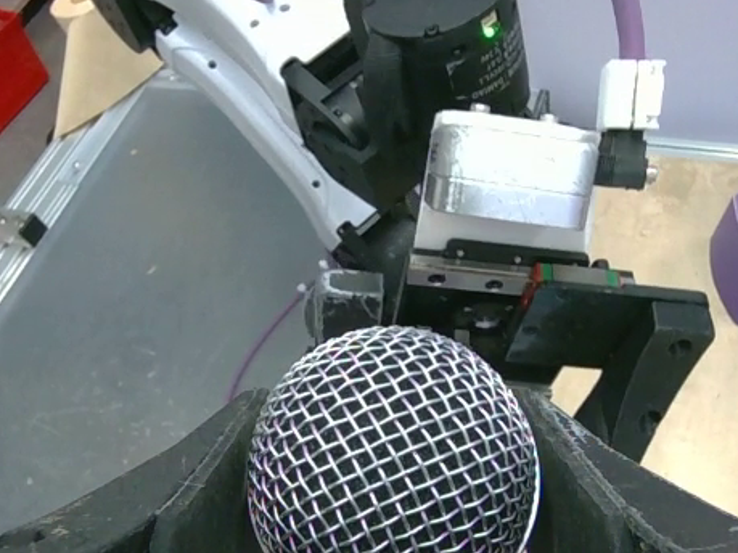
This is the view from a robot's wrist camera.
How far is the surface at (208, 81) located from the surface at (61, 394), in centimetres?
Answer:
approx. 36.0 centimetres
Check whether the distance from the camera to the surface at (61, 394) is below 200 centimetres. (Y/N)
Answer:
Y
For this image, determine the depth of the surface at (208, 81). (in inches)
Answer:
approx. 19.8 inches
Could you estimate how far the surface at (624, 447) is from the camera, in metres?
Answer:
approx. 0.247 metres
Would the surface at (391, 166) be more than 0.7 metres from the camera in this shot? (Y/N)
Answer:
N
